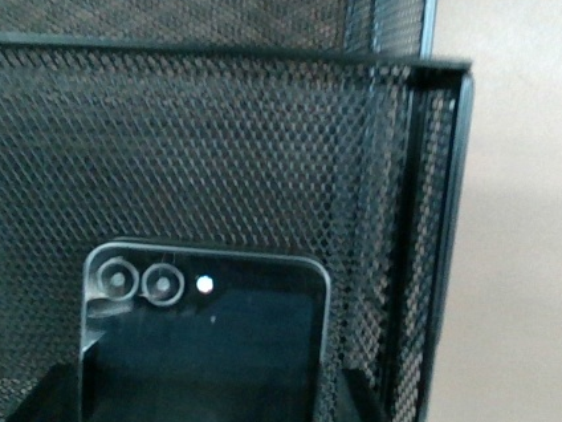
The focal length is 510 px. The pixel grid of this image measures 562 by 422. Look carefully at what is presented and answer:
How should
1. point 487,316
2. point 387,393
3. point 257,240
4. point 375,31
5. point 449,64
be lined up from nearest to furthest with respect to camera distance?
point 449,64, point 387,393, point 375,31, point 257,240, point 487,316

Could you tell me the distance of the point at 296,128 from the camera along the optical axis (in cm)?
27.6

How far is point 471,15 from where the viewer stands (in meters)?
0.28

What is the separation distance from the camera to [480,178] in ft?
0.97

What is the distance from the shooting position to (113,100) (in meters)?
0.26

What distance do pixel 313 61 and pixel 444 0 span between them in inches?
3.56

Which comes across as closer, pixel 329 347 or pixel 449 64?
pixel 449 64

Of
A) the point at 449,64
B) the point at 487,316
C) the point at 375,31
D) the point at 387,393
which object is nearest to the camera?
the point at 449,64

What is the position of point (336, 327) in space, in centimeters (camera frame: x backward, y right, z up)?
(-26.6, 2.8, -5.9)

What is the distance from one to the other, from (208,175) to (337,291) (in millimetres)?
93

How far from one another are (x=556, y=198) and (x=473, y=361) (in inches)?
4.30

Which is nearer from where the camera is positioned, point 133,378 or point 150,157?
point 133,378

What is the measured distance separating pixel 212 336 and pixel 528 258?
0.23m

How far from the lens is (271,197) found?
0.925 feet

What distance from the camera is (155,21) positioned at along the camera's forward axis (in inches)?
10.23

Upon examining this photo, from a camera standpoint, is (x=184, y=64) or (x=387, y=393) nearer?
(x=387, y=393)

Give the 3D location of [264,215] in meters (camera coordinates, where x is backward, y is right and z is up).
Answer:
(-0.284, -0.010, -0.002)

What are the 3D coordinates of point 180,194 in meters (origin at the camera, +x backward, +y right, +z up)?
(-0.277, -0.055, 0.009)

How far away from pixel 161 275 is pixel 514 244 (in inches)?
9.16

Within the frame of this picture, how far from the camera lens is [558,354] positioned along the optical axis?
328 millimetres

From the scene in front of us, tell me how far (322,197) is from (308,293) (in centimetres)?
13.7

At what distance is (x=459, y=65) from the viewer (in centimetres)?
13.8

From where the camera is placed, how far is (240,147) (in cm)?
27.5
